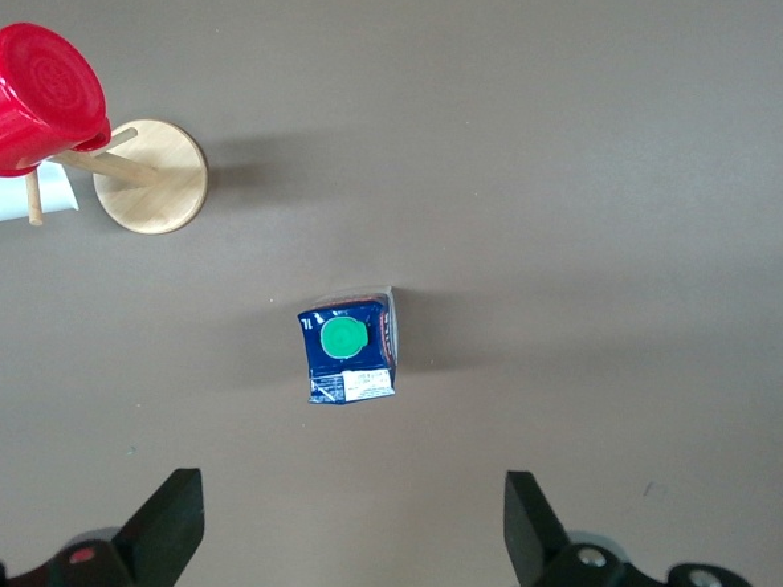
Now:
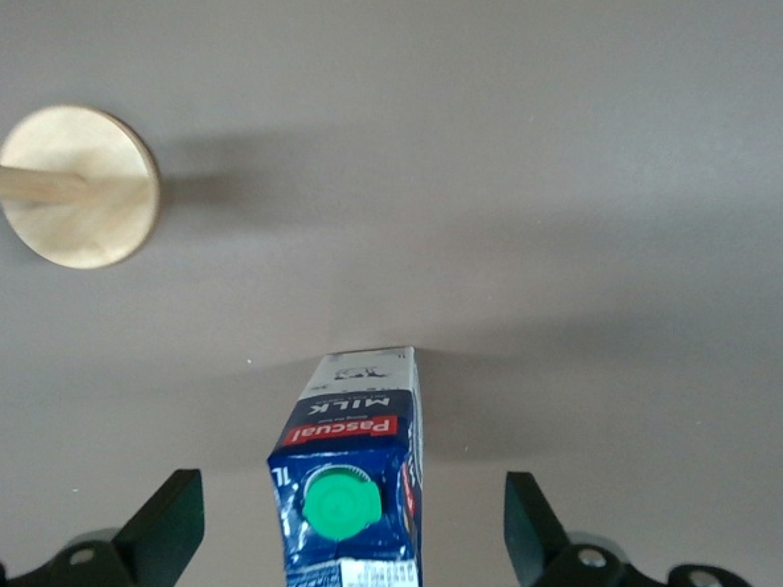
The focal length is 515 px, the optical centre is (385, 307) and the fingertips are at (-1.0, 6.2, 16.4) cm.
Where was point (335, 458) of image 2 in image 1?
[340, 314]
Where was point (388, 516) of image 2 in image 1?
[372, 344]
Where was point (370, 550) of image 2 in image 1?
[361, 365]
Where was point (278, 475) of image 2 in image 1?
[305, 323]
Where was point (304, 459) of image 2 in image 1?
[320, 314]
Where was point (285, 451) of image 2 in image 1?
[308, 311]
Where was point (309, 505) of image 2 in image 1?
[324, 338]
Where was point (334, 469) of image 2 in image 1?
[339, 318]
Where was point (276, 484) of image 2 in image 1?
[303, 328]
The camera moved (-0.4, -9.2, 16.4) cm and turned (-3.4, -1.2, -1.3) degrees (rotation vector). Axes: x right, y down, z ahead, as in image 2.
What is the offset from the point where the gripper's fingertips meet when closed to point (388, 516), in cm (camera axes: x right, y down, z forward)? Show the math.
Match in image 1: (372, 344)
Lens distortion: small
Without the rotation = (372, 344) rotated by (3.4, 1.2, 1.3) degrees = (382, 313)
Disparity in y = 313 − 516 = -203 px
Pixels from centre = 313 − 307 = 6 px
Depth = (focal length × move down − pixels from centre × move ahead) ÷ disparity = (515 × (-9.2) − 6 × 16.4) ÷ (-203) = (-4738 − 98.4) ÷ (-203) = -4836.4 ÷ (-203) = 23.8 cm
Right of the camera = (x − centre x) × depth ÷ focal length = (388 − 385) × 23.8 ÷ 515 = 0.1 cm
Down from the camera = (y − centre y) × depth ÷ focal length = (516 − 307) × 23.8 ÷ 515 = 9.7 cm
Offset = (right, down, depth) − fingertips = (0.1, 9.7, 23.8) − (-1.0, 6.2, 16.4) = (1.1, 3.5, 7.4) cm
Between the fingers? no
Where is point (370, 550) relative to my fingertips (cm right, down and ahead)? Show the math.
Match in image 1: (361, 365)
Lens distortion: small
Without the rotation = (361, 365) rotated by (3.4, 1.2, 1.3) degrees = (371, 334)
Disparity in y = 334 − 550 = -216 px
Pixels from centre = 334 − 307 = 27 px
Depth = (focal length × move down − pixels from centre × move ahead) ÷ disparity = (515 × (-9.2) − 27 × 16.4) ÷ (-216) = (-4738 − 442.8) ÷ (-216) = -5180.8 ÷ (-216) = 24.0 cm
Right of the camera = (x − centre x) × depth ÷ focal length = (370 − 385) × 24.0 ÷ 515 = -0.7 cm
Down from the camera = (y − centre y) × depth ÷ focal length = (550 − 307) × 24.0 ÷ 515 = 11.3 cm
Offset = (right, down, depth) − fingertips = (-0.7, 11.3, 24.0) − (-1.0, 6.2, 16.4) = (0.3, 5.1, 7.6) cm
Between the fingers? no
